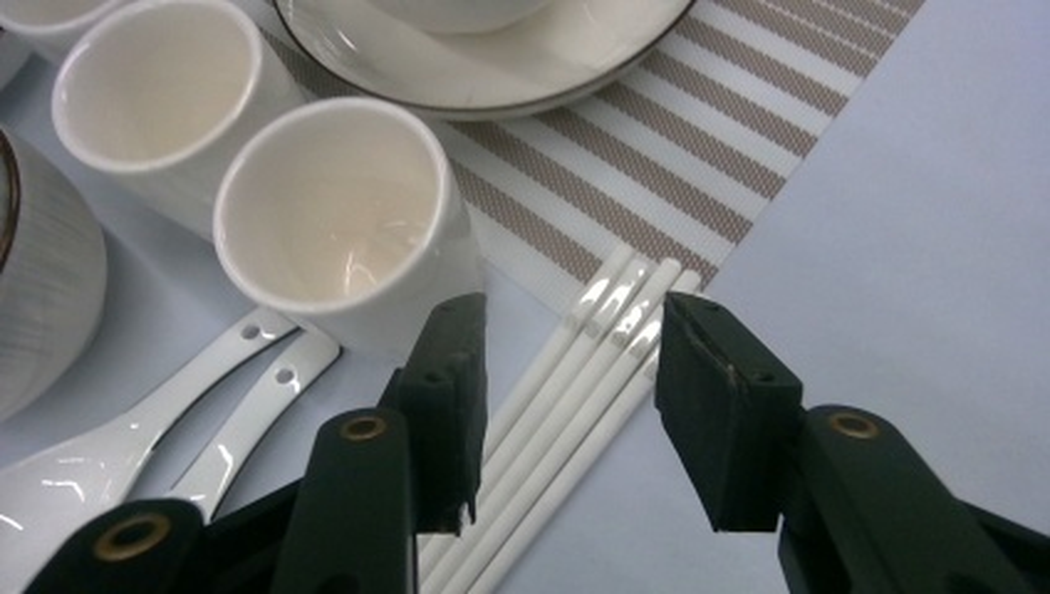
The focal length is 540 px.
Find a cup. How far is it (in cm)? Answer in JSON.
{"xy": [347, 246], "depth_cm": 18.6}
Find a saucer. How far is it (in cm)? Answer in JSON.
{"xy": [503, 73], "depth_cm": 22.3}
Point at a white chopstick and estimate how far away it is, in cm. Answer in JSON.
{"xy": [508, 508], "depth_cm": 17.2}
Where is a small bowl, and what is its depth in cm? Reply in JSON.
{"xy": [53, 243], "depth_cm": 16.1}
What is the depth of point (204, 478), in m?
0.17
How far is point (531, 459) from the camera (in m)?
0.18
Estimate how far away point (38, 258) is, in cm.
15.6
